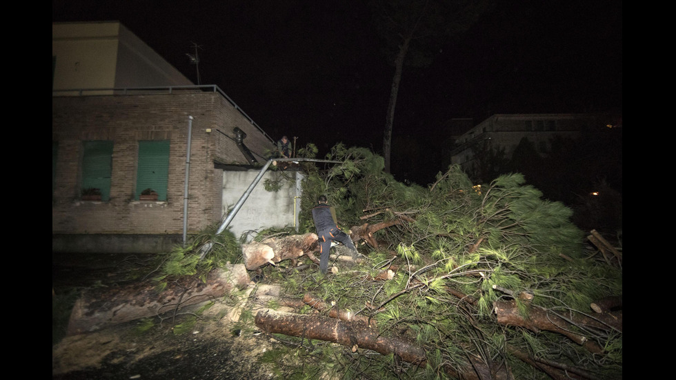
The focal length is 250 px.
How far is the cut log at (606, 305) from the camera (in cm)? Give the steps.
Opposite edges: (590, 307), (622, 302)
Physical size ≈ 33.6 cm
Size in the image = √((622 - 590)² + (307 - 302)²) = 32 px
Depth = focal length × physical size / size in the image = 250 × 33.6 / 32 = 262.5 cm
